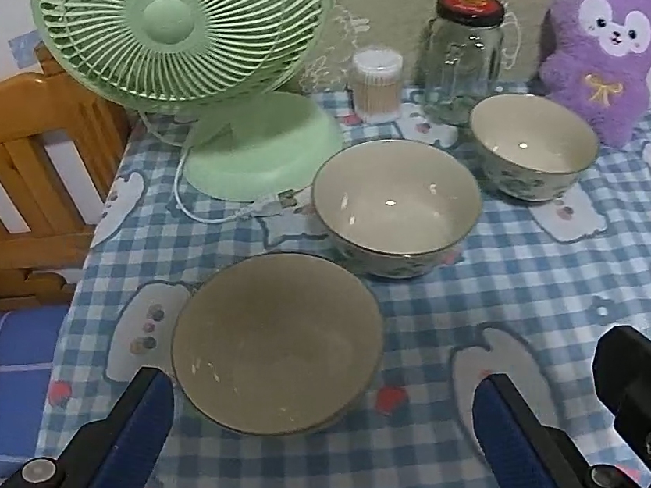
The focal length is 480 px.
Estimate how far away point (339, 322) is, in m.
0.303
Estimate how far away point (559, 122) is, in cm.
42.0
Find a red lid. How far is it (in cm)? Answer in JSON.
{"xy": [471, 8], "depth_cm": 41.8}
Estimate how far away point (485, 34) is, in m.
0.426
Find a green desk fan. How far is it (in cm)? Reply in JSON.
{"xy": [184, 15], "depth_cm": 26.7}
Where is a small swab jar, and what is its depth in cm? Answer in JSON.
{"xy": [377, 85], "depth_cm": 48.2}
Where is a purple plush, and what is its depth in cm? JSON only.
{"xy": [606, 54], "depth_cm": 42.2}
